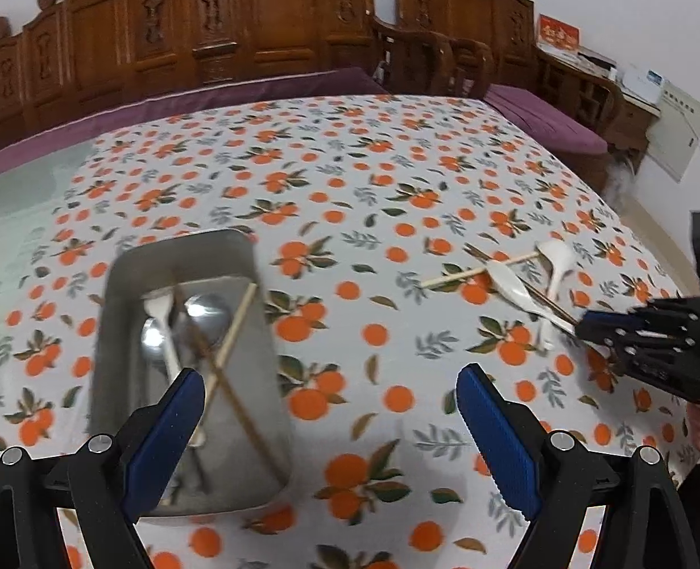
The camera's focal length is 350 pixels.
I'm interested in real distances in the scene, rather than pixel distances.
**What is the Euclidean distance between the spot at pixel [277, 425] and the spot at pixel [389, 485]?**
85 mm

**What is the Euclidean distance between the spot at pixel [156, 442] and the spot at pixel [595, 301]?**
403 mm

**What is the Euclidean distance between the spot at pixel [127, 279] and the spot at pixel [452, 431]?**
281 mm

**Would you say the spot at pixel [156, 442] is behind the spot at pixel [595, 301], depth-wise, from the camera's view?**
no

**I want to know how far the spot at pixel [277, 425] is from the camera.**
221 mm

